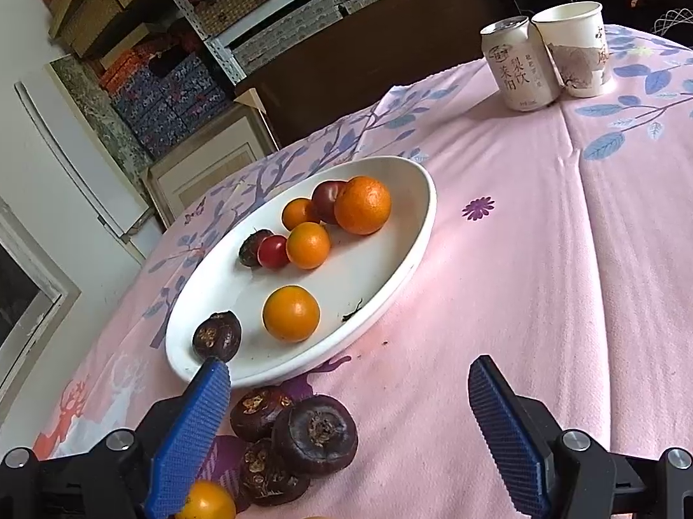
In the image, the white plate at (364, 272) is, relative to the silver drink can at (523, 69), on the left.
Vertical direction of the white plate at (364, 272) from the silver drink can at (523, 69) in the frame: down
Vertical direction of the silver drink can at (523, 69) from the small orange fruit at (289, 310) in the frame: up
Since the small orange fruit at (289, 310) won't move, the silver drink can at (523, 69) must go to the left in the image to meet it.
